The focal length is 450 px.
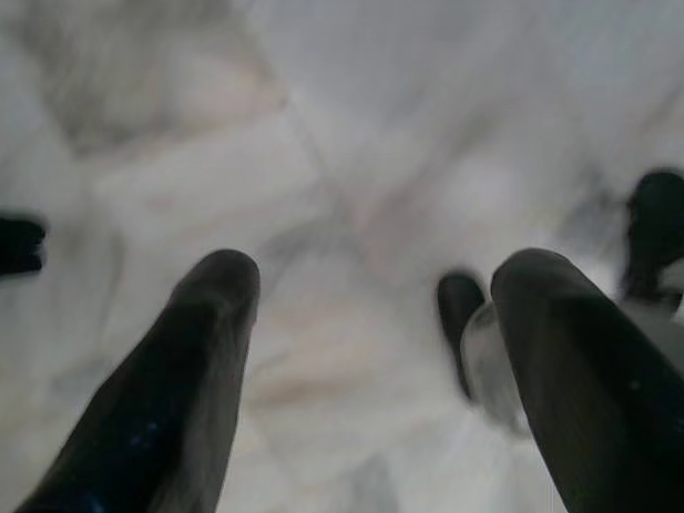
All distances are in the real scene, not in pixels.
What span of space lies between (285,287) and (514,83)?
1.228 ft

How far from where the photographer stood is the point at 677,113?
0.519 metres

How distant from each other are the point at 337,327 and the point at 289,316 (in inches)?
2.52

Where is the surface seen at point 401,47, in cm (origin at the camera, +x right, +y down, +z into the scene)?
(7.1, -24.8, 52.7)

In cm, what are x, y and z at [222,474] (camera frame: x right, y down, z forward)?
(-2.1, 3.9, 7.9)

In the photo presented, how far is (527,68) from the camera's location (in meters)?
0.521

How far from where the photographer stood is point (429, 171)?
0.545m

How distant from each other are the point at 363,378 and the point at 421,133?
1.053ft

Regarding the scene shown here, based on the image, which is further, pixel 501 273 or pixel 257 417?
pixel 257 417

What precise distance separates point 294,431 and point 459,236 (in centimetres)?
34.1

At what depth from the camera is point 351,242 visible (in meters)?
0.566

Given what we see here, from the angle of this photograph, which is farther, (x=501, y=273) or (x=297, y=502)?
(x=297, y=502)

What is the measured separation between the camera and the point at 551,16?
1.682ft

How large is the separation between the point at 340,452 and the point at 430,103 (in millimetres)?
468

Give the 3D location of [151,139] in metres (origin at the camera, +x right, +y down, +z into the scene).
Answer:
(-0.241, -0.149, 0.564)

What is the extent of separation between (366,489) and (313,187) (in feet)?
1.357

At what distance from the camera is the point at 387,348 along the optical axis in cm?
58.2

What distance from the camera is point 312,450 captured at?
60.9 cm

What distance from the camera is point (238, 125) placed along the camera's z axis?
1.816 ft

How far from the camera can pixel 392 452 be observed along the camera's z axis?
1.963ft
